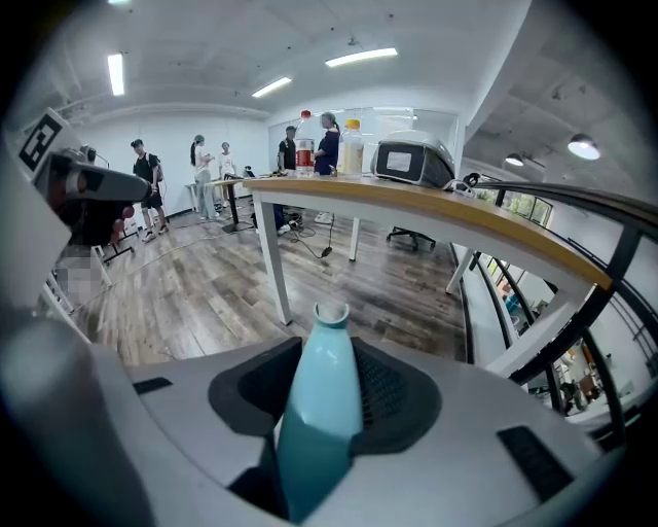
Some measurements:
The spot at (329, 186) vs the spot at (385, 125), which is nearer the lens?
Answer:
spot at (329, 186)
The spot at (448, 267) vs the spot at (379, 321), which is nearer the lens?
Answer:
spot at (379, 321)
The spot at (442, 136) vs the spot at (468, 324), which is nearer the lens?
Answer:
spot at (468, 324)
